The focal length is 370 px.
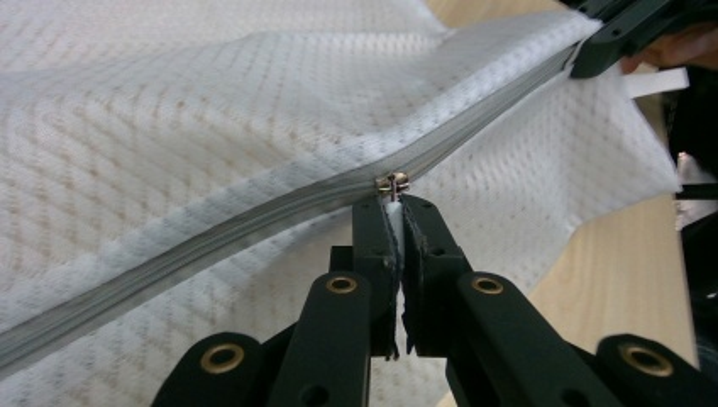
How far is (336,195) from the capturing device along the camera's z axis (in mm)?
100

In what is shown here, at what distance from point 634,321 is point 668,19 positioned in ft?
0.45

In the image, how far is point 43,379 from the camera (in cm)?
9.1

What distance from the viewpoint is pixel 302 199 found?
3.83 inches

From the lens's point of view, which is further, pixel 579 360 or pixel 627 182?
pixel 627 182

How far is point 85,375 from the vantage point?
0.10m

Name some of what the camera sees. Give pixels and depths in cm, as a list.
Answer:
- small metal slider (392,180): 10.6 cm

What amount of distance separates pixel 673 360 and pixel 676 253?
200mm

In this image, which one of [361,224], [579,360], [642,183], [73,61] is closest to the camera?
[579,360]

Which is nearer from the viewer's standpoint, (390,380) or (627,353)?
(627,353)

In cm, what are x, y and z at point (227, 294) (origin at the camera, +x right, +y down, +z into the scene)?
(-3.4, 2.4, 9.5)

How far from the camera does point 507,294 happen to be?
0.215 feet

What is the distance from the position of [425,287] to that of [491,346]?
21 millimetres

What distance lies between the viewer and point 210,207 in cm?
8.8

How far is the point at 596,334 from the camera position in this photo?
15.8cm

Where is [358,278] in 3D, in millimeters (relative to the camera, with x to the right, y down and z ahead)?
(0, 14, 69)

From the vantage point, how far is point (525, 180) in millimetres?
170

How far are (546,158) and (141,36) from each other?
7.83 inches
